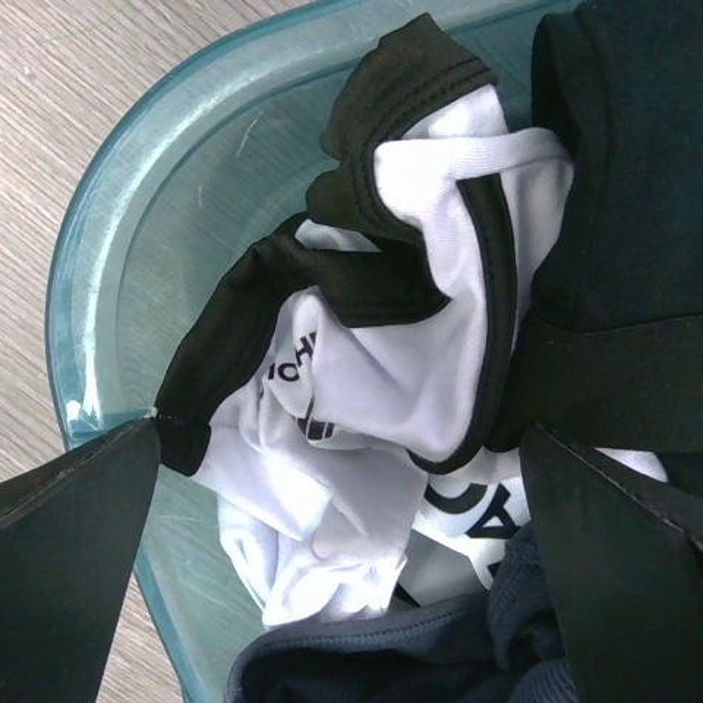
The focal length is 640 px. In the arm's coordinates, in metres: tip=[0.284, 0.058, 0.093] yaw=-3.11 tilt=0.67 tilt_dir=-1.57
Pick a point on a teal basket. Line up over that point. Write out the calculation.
Teal basket: pixel (218, 116)
Going straight down, the gripper lands at: (333, 425)
Gap right in the image ≈ -0.024 m
Gap up in the image ≈ 0.071 m
Image right, in the arm's axes = (cos(yaw), sin(yaw)) = (cos(-3.11), sin(-3.11)) = (-1.000, -0.032)
Image up, in the arm's axes = (-sin(yaw), cos(yaw)) = (0.032, -1.000)
Move = gap right × image right + gap up × image up = -0.024 × (-1.000, -0.032) + 0.071 × (0.032, -1.000) = (0.026, -0.070) m
Goal = tip + move = (0.284, 0.058) + (0.026, -0.070) = (0.310, -0.012) m
Length of the move = √(0.026² + (-0.070)²) = 0.075 m
Lined up before moving (within 0.02 m)? 0.075 ≥ 0.02, so no
